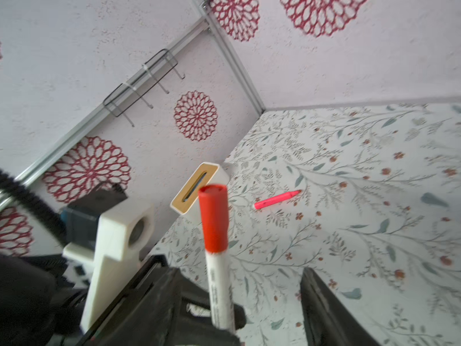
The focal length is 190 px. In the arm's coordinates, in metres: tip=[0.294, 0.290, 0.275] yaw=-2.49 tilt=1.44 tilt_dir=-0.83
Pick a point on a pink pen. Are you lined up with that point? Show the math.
Pink pen: at (277, 199)
Where the gripper would land if lowered vertically: below the picture
Error right in the picture ~ -0.050 m
Error up in the picture ~ 0.279 m
Picture right, in the arm's axes = (cos(yaw), sin(yaw)) = (cos(-2.49), sin(-2.49)) = (-0.795, -0.606)
Picture up, in the arm's axes = (-sin(yaw), cos(yaw)) = (0.606, -0.795)
Move = error right * picture right + error up * picture up = -0.050 * (-0.795, -0.606) + 0.279 * (0.606, -0.795) = (0.209, -0.192) m
New position = tip + move = (0.294, 0.290) + (0.209, -0.192) = (0.503, 0.098) m
Length of the move = sqrt(0.209**2 + (-0.192)**2) = 0.284 m
Lined up (within 0.02 m)? 0.284 >= 0.02, so no
